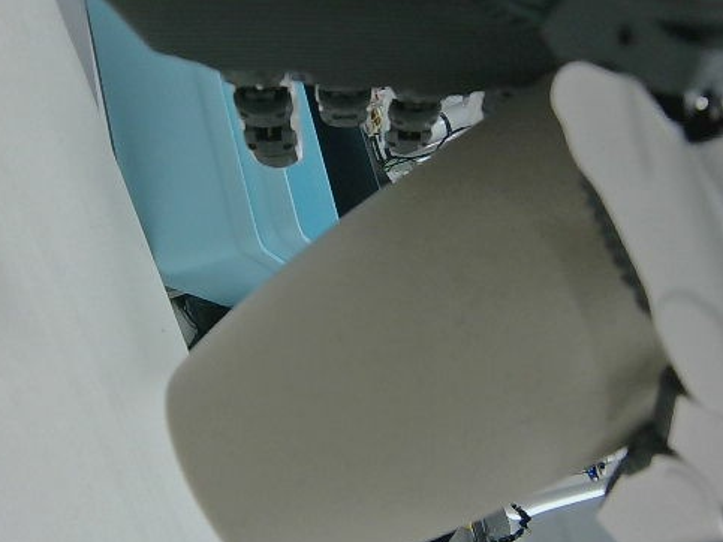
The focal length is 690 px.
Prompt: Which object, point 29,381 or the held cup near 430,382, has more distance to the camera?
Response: point 29,381

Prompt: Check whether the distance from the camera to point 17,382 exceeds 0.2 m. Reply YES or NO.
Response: YES

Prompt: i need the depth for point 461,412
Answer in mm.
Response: 112 mm

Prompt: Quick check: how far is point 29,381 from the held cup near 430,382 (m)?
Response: 0.294 m

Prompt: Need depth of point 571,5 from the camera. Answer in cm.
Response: 7.1 cm

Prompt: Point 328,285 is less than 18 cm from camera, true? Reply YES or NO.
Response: YES

